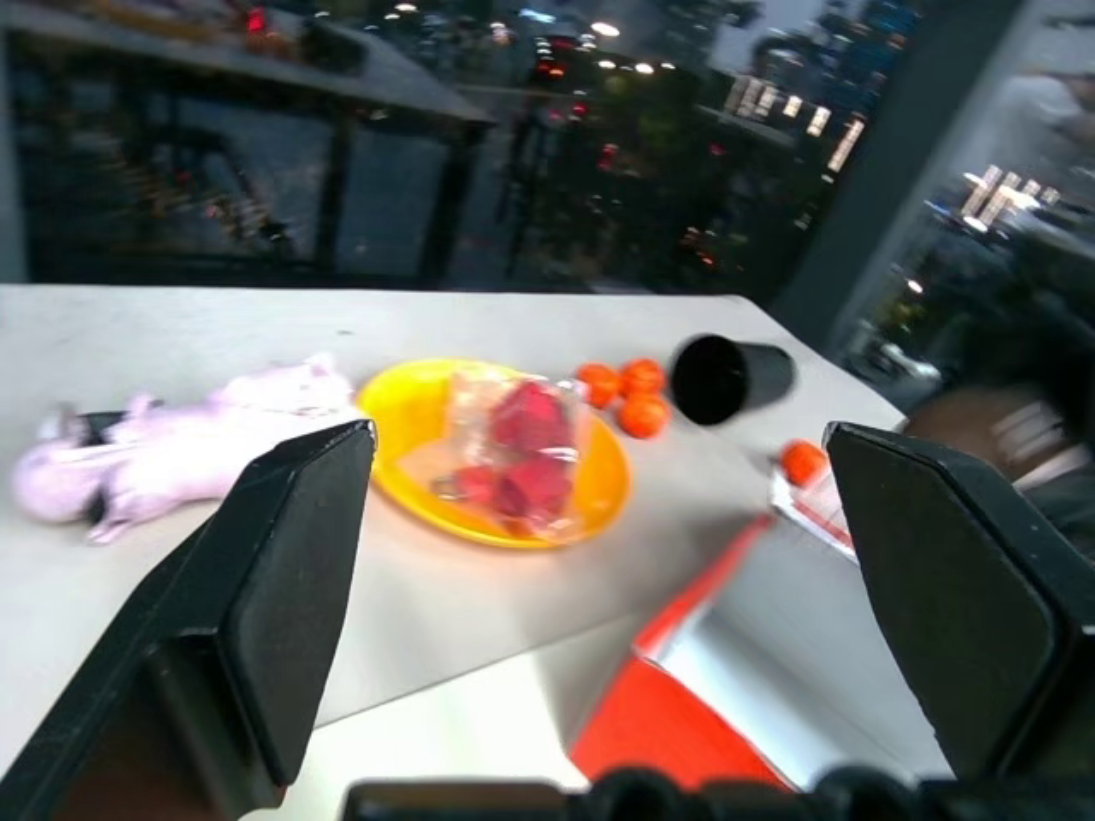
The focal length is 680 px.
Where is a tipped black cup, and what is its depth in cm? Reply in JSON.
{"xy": [728, 377], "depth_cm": 62.3}
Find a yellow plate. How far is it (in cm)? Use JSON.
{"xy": [397, 476], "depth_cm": 41.4}
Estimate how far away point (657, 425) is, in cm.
55.4
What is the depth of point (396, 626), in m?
0.34
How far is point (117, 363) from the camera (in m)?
0.43
